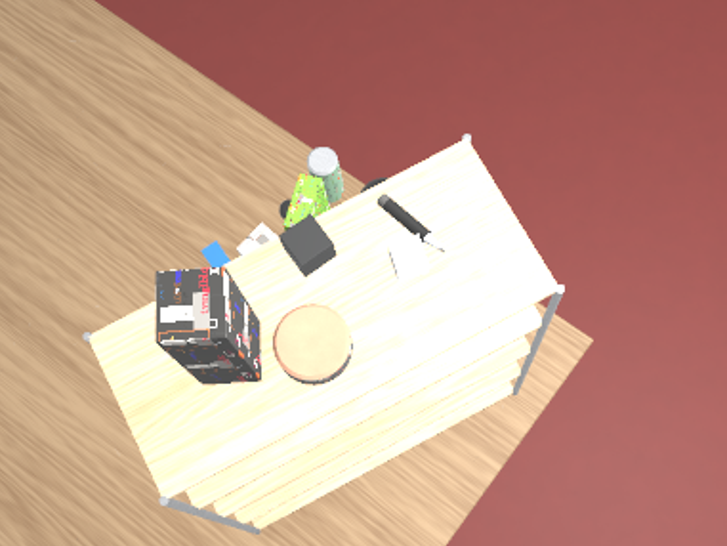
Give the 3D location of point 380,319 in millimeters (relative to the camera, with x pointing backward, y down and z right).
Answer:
(-1122, 52, 19)

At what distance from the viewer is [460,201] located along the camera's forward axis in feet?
3.80

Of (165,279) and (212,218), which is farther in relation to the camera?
(212,218)

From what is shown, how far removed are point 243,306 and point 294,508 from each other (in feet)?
2.40

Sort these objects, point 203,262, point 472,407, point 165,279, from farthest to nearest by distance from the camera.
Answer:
point 203,262 > point 472,407 > point 165,279

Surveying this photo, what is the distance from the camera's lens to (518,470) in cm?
254.0

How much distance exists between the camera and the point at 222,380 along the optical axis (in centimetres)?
109.5

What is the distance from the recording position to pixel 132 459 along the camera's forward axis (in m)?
1.71

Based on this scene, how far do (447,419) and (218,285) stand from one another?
0.84m

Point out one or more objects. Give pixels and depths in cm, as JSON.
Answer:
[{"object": "block", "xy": [409, 258], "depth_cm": 110.1}, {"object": "can", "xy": [327, 170], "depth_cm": 170.3}, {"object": "box", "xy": [207, 325], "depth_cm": 92.1}]

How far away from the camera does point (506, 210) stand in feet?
3.77

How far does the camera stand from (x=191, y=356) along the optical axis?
977mm

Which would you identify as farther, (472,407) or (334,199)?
(334,199)

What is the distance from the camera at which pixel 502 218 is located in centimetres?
114.8

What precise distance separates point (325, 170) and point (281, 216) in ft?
0.48

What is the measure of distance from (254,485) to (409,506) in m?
0.37

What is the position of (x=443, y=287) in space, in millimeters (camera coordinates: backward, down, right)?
(-1128, 16, 89)

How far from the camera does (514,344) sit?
1413 millimetres
